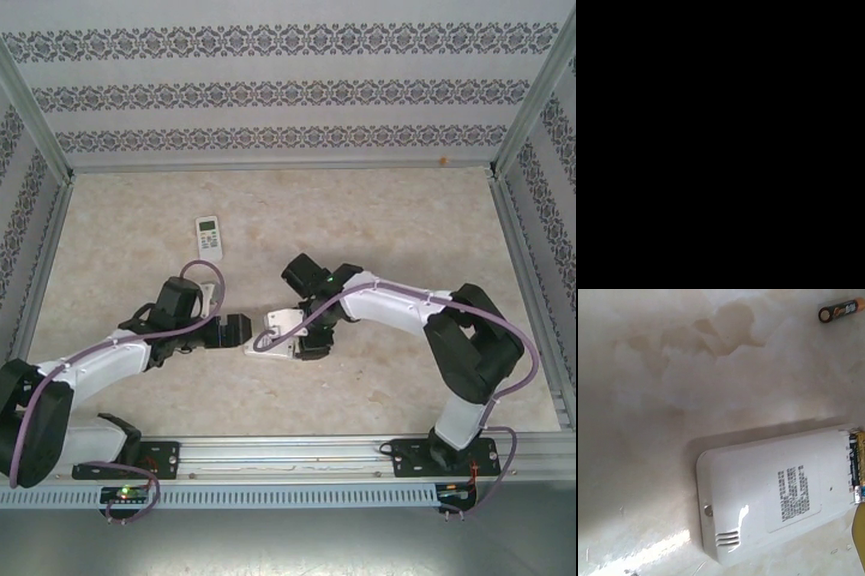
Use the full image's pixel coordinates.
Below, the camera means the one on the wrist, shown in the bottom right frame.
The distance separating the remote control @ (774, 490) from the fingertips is 6.3cm.
